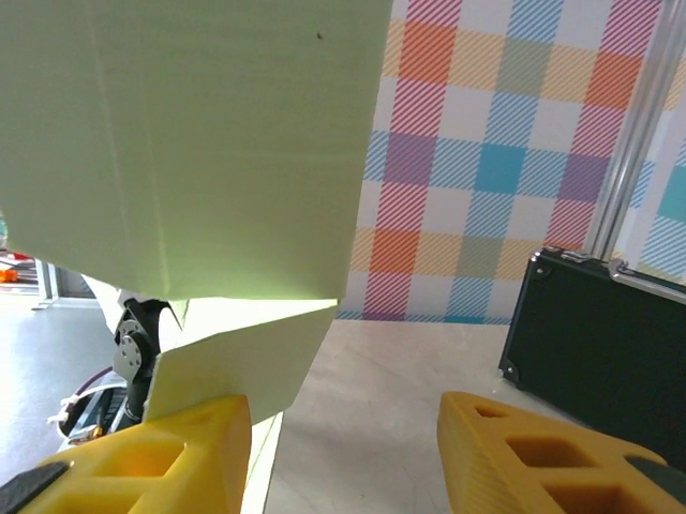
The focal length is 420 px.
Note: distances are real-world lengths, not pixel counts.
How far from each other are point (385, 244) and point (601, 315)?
0.38m

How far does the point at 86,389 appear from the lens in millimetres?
520

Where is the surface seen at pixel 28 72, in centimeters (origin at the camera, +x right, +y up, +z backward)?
(-5.0, 3.0, -6.7)

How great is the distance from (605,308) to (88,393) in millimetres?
638

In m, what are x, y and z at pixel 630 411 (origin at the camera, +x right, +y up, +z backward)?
(0.353, -0.185, -0.503)

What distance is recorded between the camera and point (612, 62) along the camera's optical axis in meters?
0.73

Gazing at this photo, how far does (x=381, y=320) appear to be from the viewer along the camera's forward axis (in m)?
0.85

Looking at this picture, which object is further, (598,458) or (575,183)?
(575,183)

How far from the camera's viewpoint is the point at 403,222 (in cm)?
78.6

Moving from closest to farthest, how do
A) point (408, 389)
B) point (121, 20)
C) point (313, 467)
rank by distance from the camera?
point (121, 20), point (313, 467), point (408, 389)

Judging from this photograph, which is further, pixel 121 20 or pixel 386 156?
pixel 386 156

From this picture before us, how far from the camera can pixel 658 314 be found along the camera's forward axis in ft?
1.52

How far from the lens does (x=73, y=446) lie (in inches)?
17.19

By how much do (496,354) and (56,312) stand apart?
2.417 ft

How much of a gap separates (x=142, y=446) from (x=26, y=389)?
574 mm

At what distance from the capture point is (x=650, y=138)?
2.500 ft

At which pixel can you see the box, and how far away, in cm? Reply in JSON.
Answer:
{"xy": [215, 161], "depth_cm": 7.4}

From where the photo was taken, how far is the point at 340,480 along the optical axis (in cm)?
43.6
